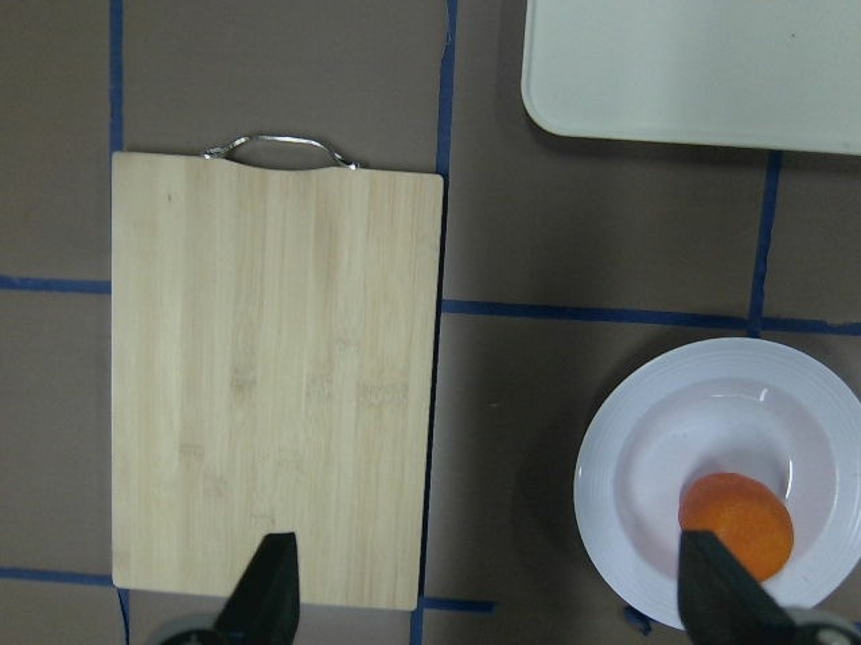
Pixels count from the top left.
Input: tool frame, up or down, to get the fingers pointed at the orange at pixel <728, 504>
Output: down
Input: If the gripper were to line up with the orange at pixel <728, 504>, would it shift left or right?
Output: right
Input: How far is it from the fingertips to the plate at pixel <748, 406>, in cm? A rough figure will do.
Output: approx. 38 cm
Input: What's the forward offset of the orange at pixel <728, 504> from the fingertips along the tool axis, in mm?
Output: approx. 257 mm
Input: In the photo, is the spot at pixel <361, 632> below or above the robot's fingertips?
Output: below
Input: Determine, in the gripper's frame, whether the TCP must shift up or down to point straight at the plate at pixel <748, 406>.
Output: down
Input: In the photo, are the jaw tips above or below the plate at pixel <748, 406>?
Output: below
